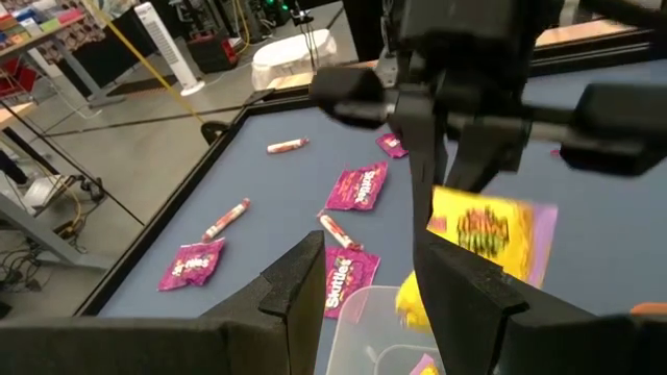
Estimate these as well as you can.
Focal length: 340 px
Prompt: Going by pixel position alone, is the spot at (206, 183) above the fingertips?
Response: Yes.

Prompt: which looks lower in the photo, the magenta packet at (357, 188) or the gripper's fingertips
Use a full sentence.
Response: In the photo, the gripper's fingertips appear lower than the magenta packet at (357, 188).

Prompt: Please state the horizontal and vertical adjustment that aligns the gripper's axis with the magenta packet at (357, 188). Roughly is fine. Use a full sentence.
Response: To line the gripper up with the magenta packet at (357, 188) in its own frame, it should move 2 cm right and 10 cm down.

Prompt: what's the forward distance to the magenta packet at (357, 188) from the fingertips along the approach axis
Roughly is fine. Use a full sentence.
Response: Along the tool axis, the magenta packet at (357, 188) sits beyond the tool tip by 34 cm.

